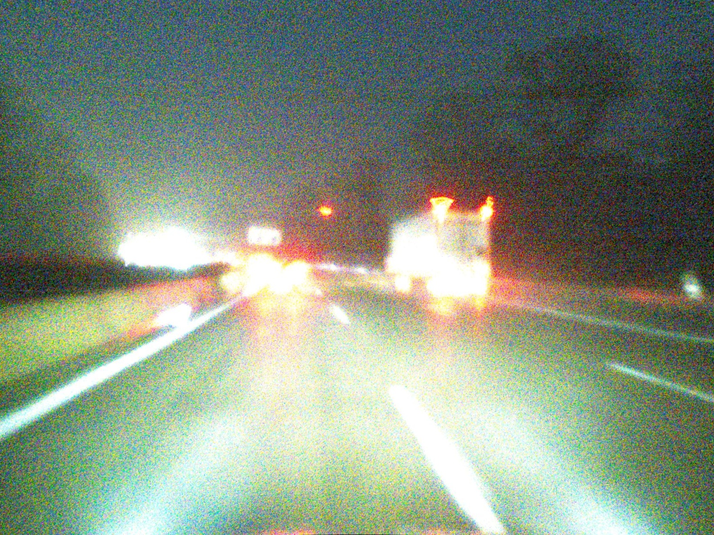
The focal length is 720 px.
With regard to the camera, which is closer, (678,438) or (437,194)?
(678,438)

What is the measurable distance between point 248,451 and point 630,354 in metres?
9.01

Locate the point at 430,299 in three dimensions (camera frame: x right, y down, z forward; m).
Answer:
(3.27, 1.37, 32.19)

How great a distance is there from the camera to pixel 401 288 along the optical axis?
42765 millimetres

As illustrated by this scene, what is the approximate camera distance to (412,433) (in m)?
6.67

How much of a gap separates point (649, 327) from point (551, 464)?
14.1 m

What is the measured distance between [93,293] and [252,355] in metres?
3.71

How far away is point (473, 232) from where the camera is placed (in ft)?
106

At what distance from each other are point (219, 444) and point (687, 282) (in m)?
20.5

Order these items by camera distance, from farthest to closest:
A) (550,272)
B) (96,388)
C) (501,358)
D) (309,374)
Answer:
(550,272) > (501,358) > (309,374) > (96,388)

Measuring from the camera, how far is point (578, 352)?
12981 millimetres

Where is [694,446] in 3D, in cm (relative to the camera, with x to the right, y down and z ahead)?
(299, 151, 640)

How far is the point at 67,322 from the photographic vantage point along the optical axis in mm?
11962

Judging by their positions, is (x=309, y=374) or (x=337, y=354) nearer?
(x=309, y=374)

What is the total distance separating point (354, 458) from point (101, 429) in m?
2.53

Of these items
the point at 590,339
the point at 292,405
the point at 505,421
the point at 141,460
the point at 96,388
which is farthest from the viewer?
the point at 590,339

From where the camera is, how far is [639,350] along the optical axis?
13085mm

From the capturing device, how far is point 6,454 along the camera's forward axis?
583cm

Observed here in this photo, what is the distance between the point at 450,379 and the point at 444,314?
73.9 feet

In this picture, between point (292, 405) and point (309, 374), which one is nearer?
point (292, 405)

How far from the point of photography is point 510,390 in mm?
8879

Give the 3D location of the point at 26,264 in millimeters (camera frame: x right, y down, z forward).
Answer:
(-6751, -59, 14679)

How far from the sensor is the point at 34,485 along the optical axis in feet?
16.6
